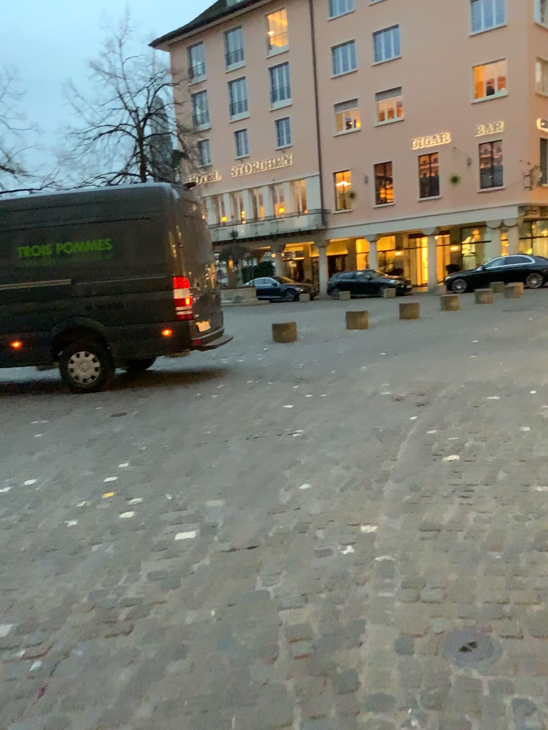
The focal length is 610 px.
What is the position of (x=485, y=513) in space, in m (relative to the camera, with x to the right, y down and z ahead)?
(1.13, 0.83, 3.20)

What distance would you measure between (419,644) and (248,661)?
605mm

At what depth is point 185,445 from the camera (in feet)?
16.4

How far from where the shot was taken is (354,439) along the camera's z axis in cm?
478

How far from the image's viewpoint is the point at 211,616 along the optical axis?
2.44 meters

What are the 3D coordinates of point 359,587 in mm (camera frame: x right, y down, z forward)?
(366, 972, 2549)

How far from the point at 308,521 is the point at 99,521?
123cm

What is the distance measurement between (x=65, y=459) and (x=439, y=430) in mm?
2999

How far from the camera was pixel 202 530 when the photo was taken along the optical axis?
130 inches

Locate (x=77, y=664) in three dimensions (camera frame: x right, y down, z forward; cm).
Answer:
(-71, 112, 219)

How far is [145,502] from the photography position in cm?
380

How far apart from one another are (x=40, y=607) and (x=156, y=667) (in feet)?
2.57

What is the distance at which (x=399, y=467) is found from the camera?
13.3ft

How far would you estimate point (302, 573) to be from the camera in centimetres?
272

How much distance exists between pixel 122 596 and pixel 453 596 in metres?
1.41

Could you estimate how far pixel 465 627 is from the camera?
2205mm

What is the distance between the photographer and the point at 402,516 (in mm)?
3262
